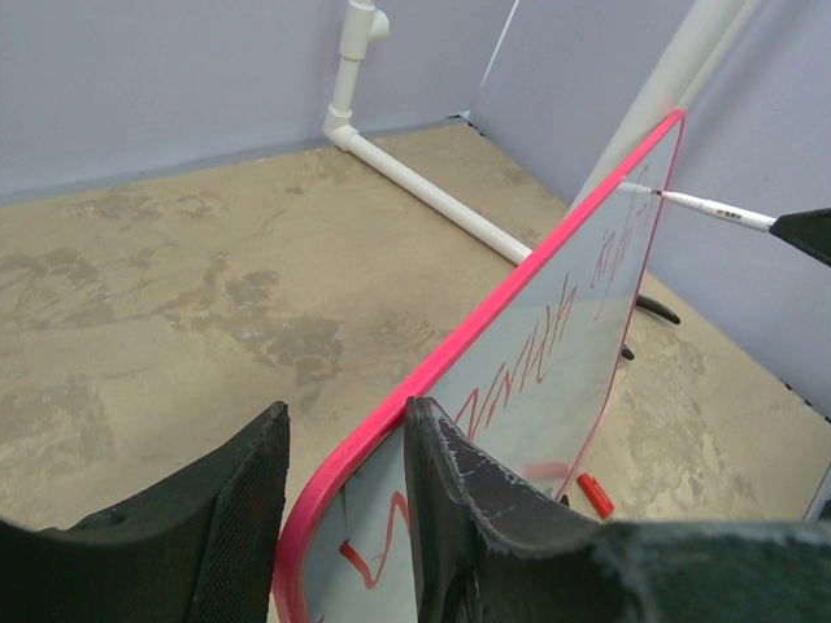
Along the gripper's pointing direction, the white marker seen at column 738, row 214 lies ahead of the fingertips by 21.4cm.
With respect to the gripper tips, the lateral displacement of the whiteboard seen at column 516, row 375 is 6.3cm to the right.
The forward offset of the whiteboard seen at column 516, row 375 from the gripper's fingertips along the tool axis is 5.8cm.
Measured sideways from the fingers, the position of the white marker seen at column 738, row 214 is 24.4cm to the right.
